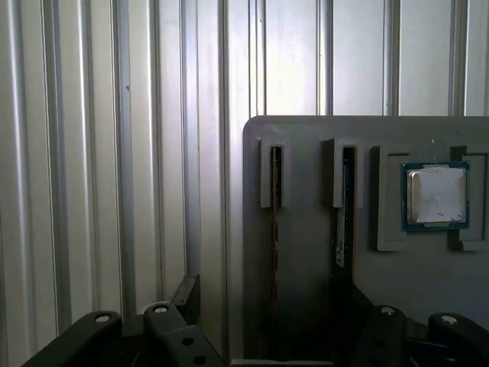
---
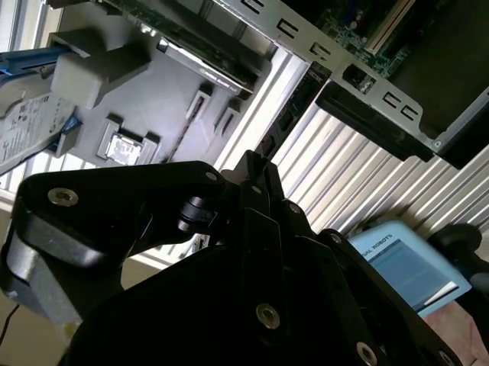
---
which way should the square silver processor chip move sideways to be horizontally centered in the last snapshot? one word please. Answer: Right
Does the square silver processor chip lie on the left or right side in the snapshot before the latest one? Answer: Right
